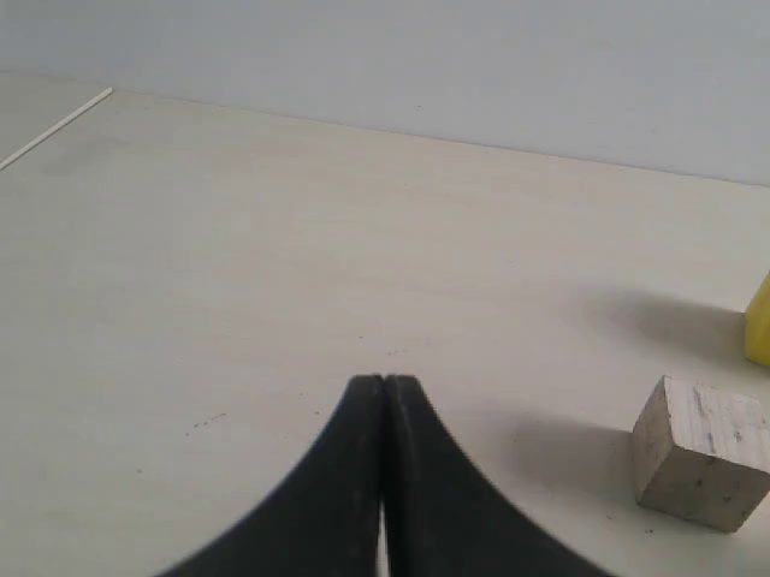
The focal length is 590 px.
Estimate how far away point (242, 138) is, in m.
0.617
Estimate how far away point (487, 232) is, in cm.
51.9
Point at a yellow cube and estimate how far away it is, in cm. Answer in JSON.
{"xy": [758, 313], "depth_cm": 42.6}
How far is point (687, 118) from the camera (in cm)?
62.9
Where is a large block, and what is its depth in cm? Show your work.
Pixel: (702, 438)
Edges: (686, 519), (719, 391)
Size in pixels = √((719 - 686)² + (519 - 391)²) = 132 px
True size ≈ 6.8 cm
Distance = focal length × true size / size in pixels = 590 × 6.8 / 132 = 30.4 cm
